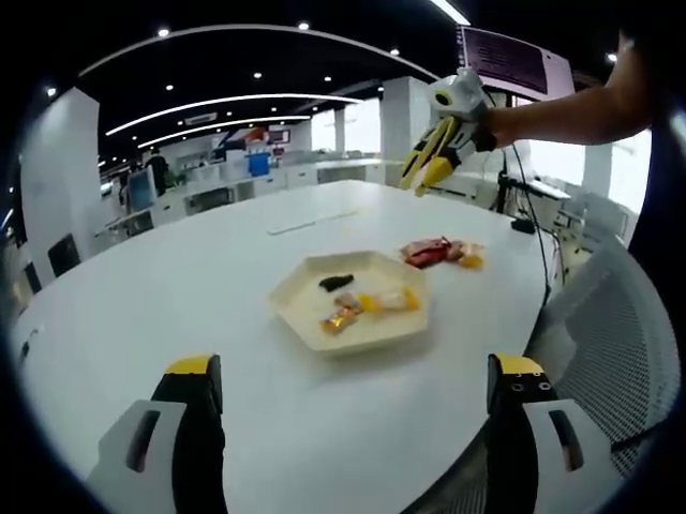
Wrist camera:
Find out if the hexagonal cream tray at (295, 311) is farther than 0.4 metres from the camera No
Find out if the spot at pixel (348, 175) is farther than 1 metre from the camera Yes
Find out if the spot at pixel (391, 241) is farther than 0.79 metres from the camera No
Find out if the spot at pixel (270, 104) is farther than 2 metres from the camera Yes
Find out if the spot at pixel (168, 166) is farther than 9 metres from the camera No
